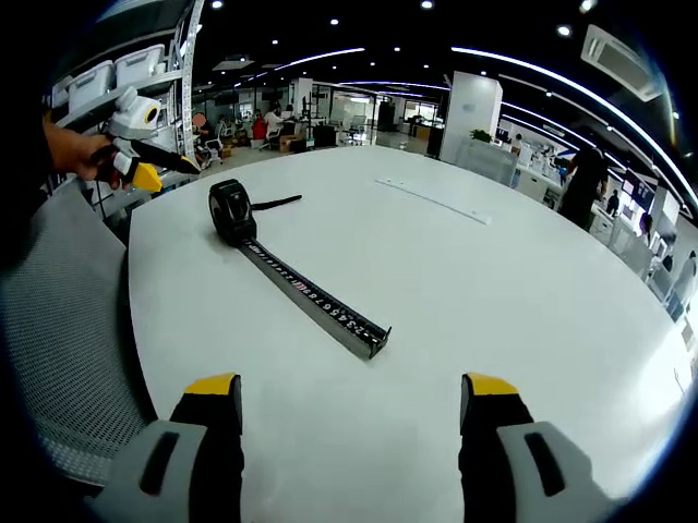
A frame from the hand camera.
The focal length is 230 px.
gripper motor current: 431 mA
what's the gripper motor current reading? the gripper motor current is 431 mA.
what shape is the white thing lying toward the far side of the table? long, thin and straight
I'm wondering how far the dark graduated steel blade at (311, 292) is from pixel (308, 112). Roughly is fine. 567 cm
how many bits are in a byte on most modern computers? eight bits
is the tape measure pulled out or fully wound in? it's pulled out, with a length of its tape lying across the table.
Please report the distance between the lens and the dark graduated steel blade at (311, 292). Roughly is fine. 22 cm
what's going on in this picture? a gripper is over a white table with a tape measure and a thin white strip on it, in a busy open office with people in the background.
